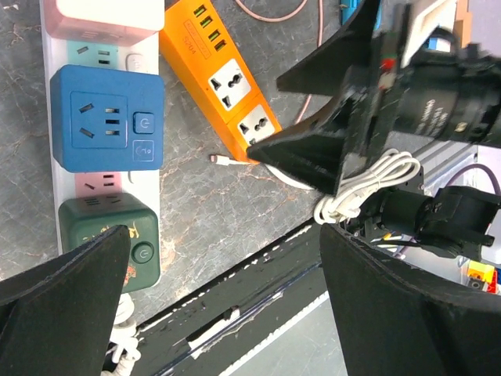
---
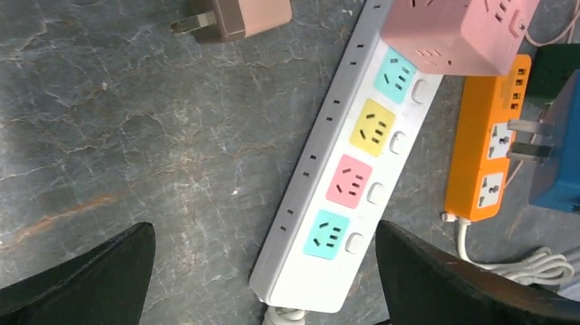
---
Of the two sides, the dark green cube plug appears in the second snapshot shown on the right.
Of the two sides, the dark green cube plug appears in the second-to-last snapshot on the left.
